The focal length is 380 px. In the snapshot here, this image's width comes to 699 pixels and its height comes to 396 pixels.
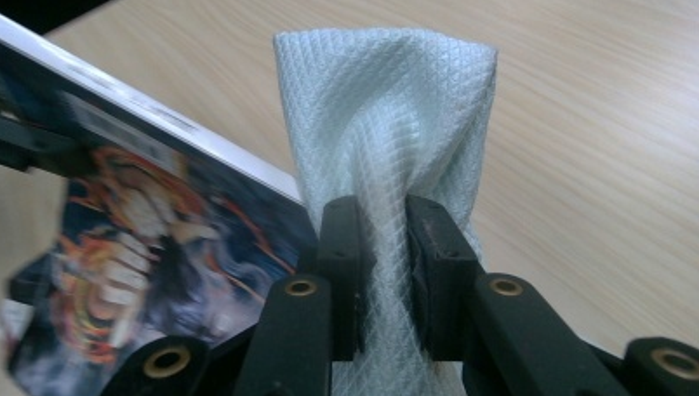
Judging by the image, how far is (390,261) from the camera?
0.085 m

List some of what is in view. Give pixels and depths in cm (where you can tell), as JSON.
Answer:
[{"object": "book", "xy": [152, 219]}, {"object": "cloth", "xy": [386, 115], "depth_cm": 9.2}]

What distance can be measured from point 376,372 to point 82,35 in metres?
0.457

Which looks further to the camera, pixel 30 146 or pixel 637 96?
pixel 637 96

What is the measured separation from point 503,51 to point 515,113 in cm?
6.3

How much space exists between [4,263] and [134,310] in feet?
0.366

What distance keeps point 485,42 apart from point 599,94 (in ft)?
0.283

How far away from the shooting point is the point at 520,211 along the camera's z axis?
20.4cm

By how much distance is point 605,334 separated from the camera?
163 millimetres

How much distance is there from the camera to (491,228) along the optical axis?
0.201 meters

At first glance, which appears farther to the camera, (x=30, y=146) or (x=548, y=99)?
(x=548, y=99)

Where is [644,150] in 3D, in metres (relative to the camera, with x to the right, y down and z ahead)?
(0.165, -0.027, 0.212)

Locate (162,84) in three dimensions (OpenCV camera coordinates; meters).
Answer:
(-0.156, -0.095, 0.314)

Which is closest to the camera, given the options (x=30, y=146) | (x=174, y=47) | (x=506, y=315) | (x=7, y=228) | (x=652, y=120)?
(x=506, y=315)

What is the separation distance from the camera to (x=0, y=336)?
8.19 inches

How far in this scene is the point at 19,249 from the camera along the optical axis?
0.241m

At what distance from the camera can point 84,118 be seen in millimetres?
138

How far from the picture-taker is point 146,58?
0.339 metres
